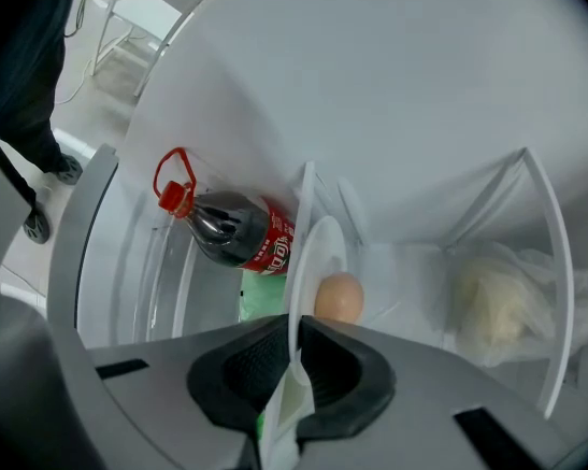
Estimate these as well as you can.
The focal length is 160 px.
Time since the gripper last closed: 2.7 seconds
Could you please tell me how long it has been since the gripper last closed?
It has been 2.7 seconds since the gripper last closed.

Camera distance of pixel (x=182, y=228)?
about 8.8 in

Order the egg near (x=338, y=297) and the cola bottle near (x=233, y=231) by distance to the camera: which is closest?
the egg

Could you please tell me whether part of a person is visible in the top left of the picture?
Yes, a person's legs and shoes are visible there.

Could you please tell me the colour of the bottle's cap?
Red.

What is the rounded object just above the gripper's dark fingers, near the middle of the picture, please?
It is an egg.

